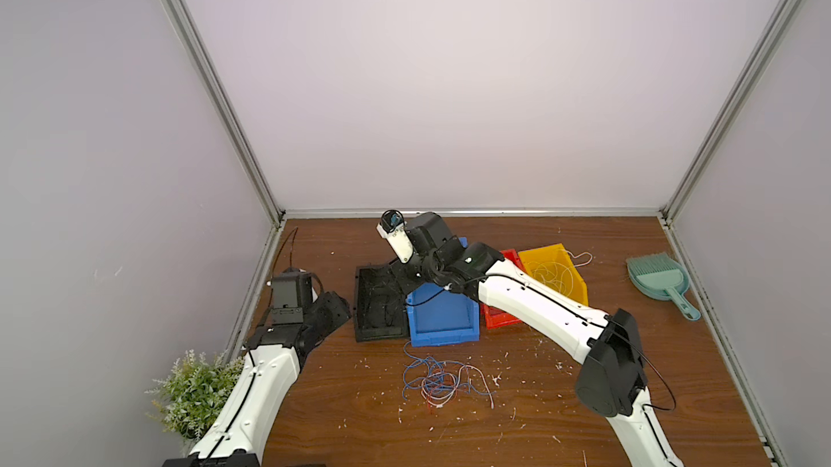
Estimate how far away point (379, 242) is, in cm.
77.9
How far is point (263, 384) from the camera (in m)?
0.518
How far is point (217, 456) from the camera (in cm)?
42.4
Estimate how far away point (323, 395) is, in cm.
89.9
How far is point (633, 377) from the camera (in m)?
0.565
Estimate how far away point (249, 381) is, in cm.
52.1
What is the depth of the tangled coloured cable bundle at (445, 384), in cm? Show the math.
Endpoints: (437, 406), (453, 361)
Real span ≈ 10.2 cm
Span in the image = √((453 - 437)² + (406 - 361)²) = 48 px
Focal length ≈ 420 px
Depth = focal length · real span / span in the image = 420 · 10.2 / 48 = 89.2 cm
